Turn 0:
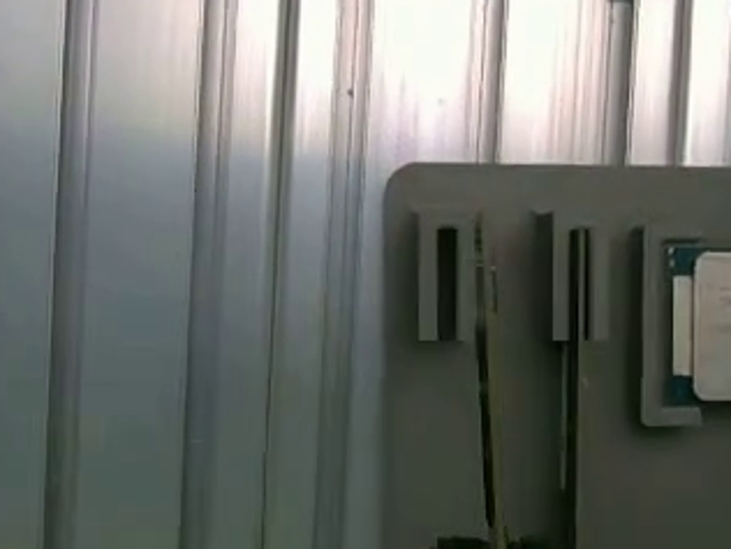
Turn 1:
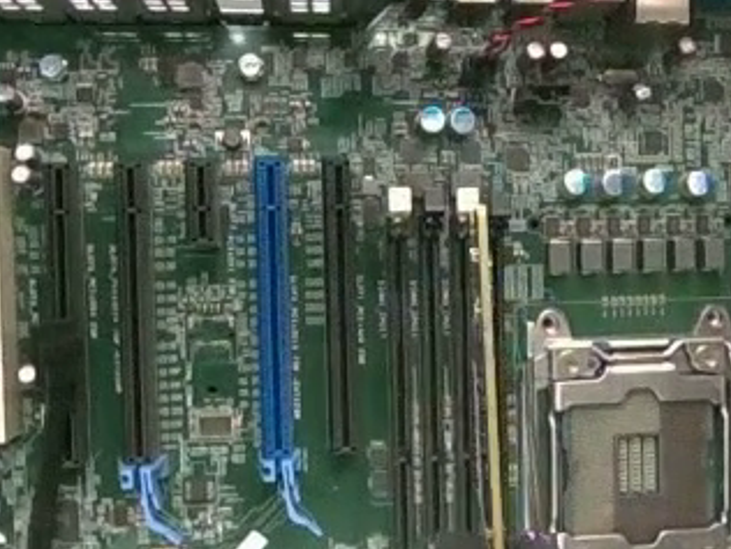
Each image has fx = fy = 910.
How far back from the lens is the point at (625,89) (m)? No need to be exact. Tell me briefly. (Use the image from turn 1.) It's 0.29 m away.
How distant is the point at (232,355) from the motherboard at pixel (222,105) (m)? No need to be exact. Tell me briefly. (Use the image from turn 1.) Somewhere around 0.08 m.
